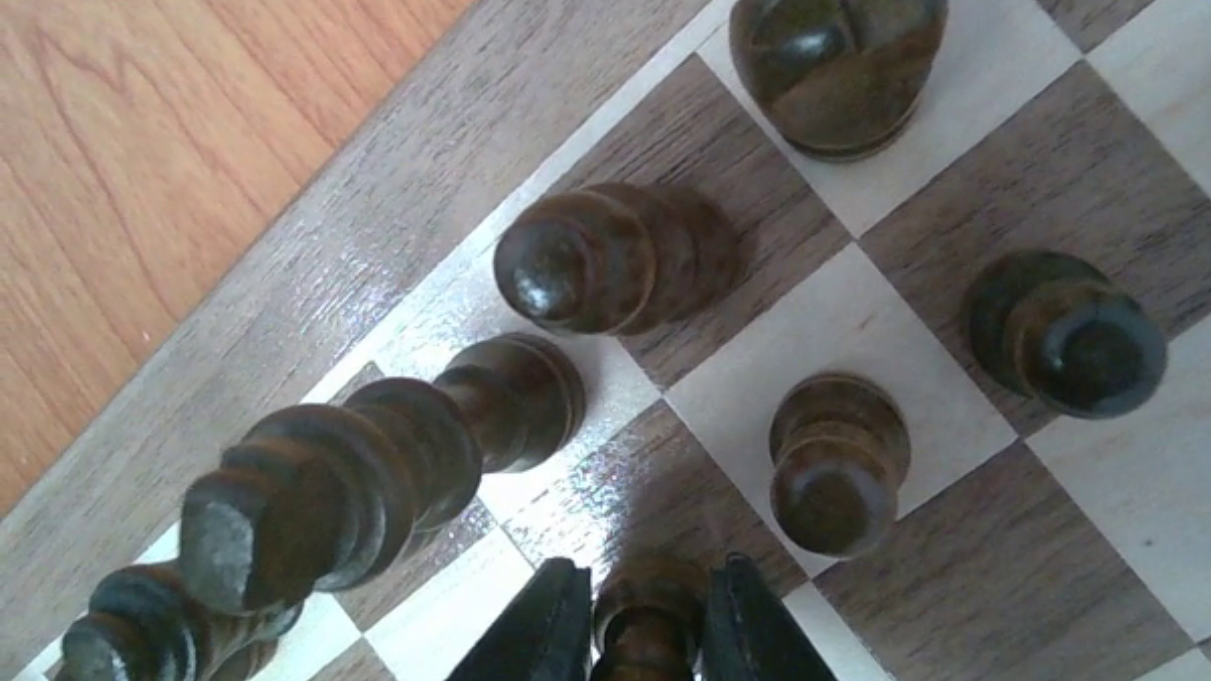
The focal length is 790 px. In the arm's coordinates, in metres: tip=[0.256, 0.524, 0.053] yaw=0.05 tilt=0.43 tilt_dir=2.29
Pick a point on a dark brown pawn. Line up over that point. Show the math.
Dark brown pawn: at (839, 436)
Spot straight below the gripper: (654, 602)
Gap right in the image ≈ 0.021 m
Gap up in the image ≈ 0.026 m
Image right, in the arm's axes = (cos(yaw), sin(yaw)) = (cos(0.05), sin(0.05)) = (0.999, 0.050)
Image up, in the arm's axes = (-sin(yaw), cos(yaw)) = (-0.050, 0.999)
Move = gap right × image right + gap up × image up = 0.021 × (0.999, 0.050) + 0.026 × (-0.050, 0.999) = (0.020, 0.027) m
Target = tip + move = (0.256, 0.524) + (0.020, 0.027) = (0.276, 0.551) m
Length of the move = √(0.020² + 0.027²) = 0.034 m
Already lined up (within 0.02 m)? 0.034 ≥ 0.02, so no
